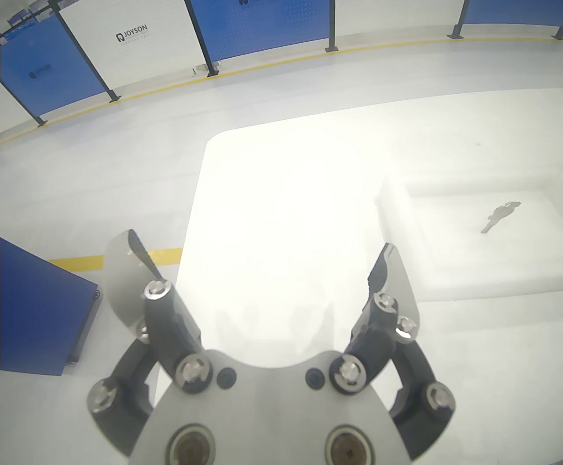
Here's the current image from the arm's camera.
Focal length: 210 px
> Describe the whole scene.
An open gripper with metal and black fingers reaches over a bright white work surface. On the right, a shallow white tray holds one small grey object. Beyond the table is a pale floor with yellow lines and a row of blue and white partition panels.
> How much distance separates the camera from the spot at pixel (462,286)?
213 millimetres
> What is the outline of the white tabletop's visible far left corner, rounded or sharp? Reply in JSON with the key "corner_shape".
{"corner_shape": "rounded"}
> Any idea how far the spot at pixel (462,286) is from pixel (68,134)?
3753 millimetres
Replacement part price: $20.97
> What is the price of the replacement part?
$20.97
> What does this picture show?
A two-fingered robot gripper is held open over a white table, with a small grey item in a shallow white tray to the right.
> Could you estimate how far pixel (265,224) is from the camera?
329 millimetres
